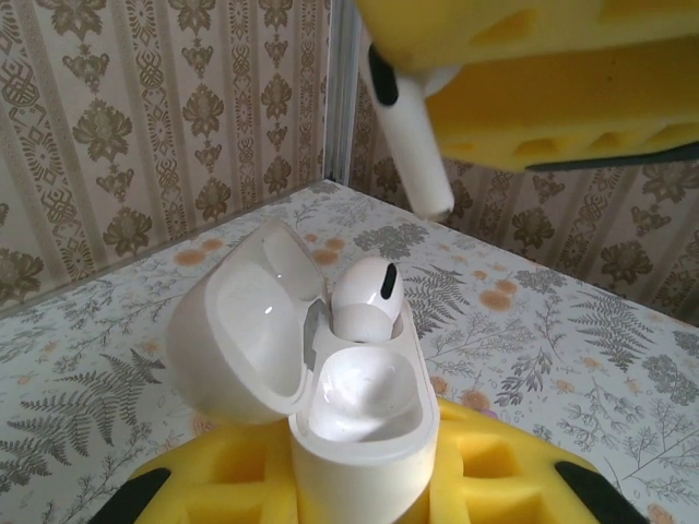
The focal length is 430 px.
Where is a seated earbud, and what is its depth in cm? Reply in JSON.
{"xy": [367, 295], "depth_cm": 8.3}
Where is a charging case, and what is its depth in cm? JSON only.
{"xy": [256, 355], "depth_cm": 5.6}
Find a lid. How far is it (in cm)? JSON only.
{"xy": [241, 332], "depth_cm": 5.5}
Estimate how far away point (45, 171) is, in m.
0.467
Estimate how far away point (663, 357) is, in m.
0.491
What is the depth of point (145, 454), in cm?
34.3
